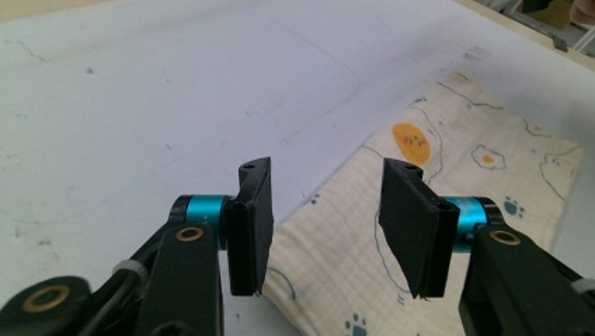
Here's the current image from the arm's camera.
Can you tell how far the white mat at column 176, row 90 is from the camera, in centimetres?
24.3 cm
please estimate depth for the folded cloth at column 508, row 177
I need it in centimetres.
25.1 cm
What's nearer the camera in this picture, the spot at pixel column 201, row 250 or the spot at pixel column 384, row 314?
The spot at pixel column 201, row 250
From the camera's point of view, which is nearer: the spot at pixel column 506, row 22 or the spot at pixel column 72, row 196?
The spot at pixel column 72, row 196
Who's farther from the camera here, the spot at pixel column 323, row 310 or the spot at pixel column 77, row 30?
The spot at pixel column 77, row 30
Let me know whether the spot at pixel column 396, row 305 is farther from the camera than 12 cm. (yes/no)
Yes
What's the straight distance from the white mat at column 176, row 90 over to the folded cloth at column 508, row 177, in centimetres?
28.2 cm
